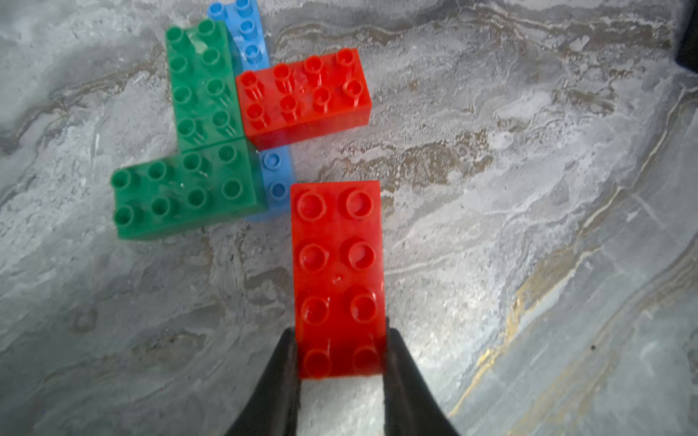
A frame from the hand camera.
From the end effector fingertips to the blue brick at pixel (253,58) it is 146 millimeters.
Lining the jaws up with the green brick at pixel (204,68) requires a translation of 68 millimeters left and 90 millimeters up.
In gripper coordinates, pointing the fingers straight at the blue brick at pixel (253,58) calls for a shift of 51 millimeters left and 96 millimeters up.
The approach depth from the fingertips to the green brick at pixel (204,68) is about 74 millimeters.
